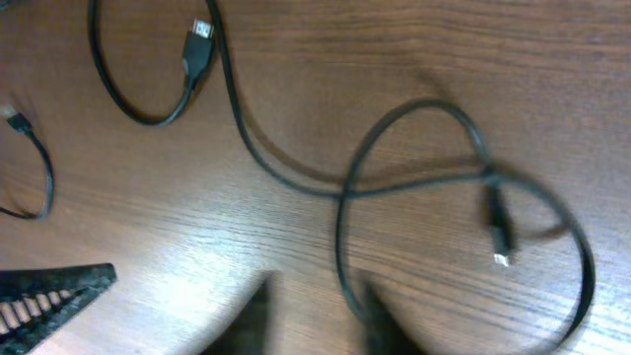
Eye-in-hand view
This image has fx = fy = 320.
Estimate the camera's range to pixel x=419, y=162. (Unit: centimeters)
Depth: 21 cm.
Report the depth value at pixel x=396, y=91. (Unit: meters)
Looks like 0.21 m.
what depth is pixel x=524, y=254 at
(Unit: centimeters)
I'd say 20 cm.
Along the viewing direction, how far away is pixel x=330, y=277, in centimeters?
That's 26 cm.
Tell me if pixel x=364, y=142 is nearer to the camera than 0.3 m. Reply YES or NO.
YES
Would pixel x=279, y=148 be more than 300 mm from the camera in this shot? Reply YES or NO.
NO
